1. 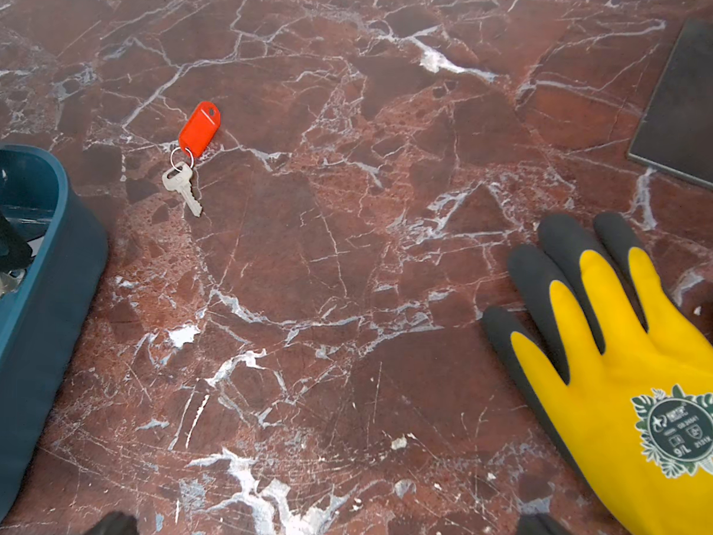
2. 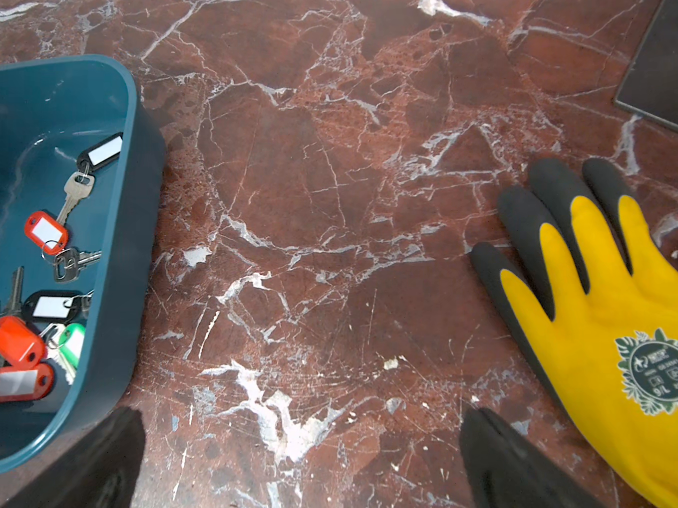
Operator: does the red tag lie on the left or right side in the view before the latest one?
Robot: Left.
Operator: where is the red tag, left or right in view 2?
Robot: Left.
